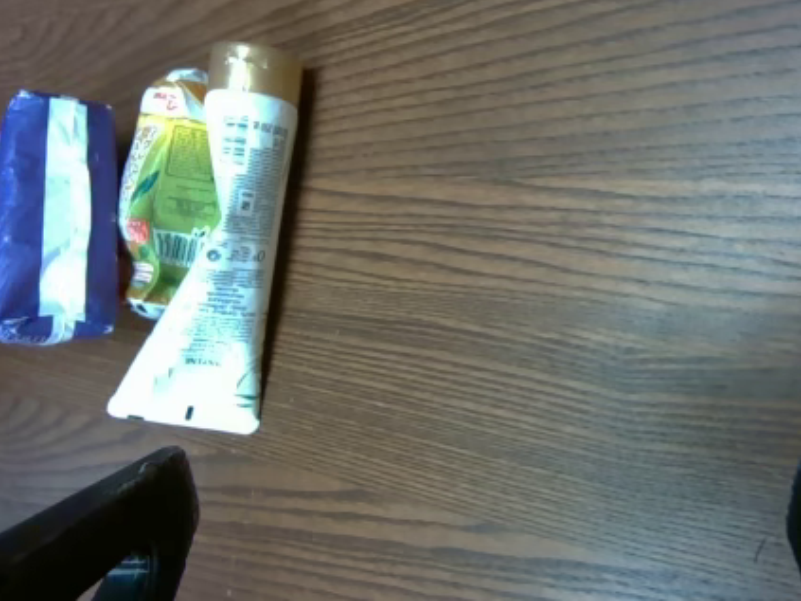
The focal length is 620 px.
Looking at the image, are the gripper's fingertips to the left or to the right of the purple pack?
right
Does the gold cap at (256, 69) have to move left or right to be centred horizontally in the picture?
right
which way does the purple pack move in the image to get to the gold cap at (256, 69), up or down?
up
